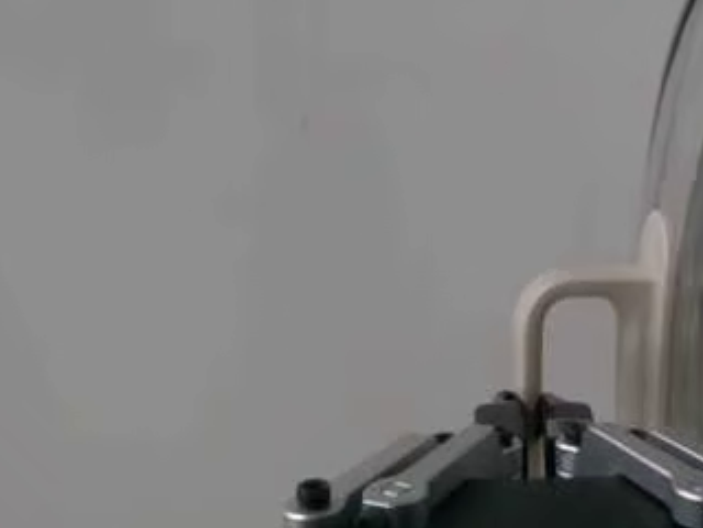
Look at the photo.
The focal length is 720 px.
What's the range from the camera to the spot at <236, 36>? Use a full sentence. As far as I can tell, the spot at <236, 36> is 54.3 cm from the camera.
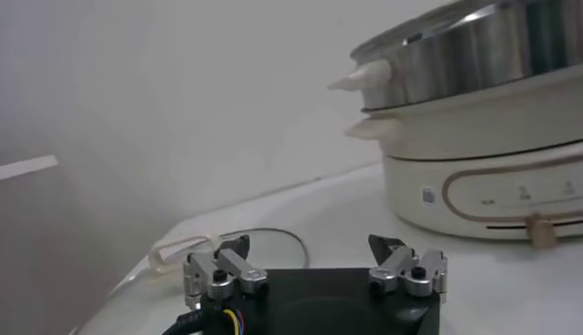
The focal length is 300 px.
What's the range from the camera to the spot at <115, 311>? Use a full sentence. As far as I can tell, the spot at <115, 311> is 38.0 cm from the camera.
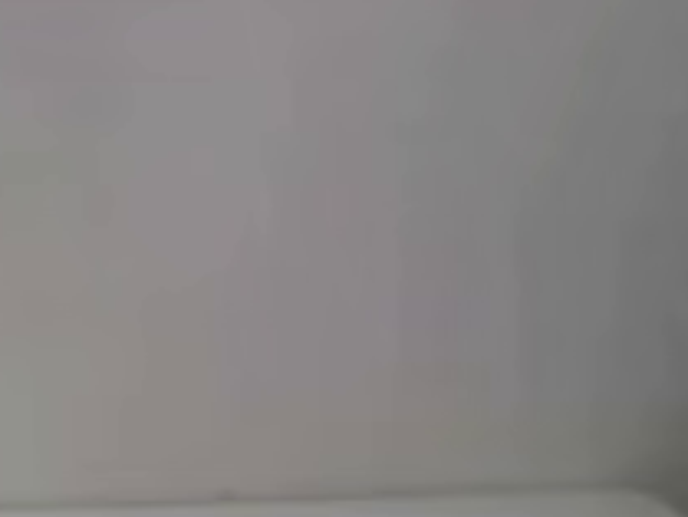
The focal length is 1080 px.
What's the range from the camera to the spot at <159, 172>? Use a full sentence. As far as I can tell, the spot at <159, 172> is 62.4 cm from the camera.
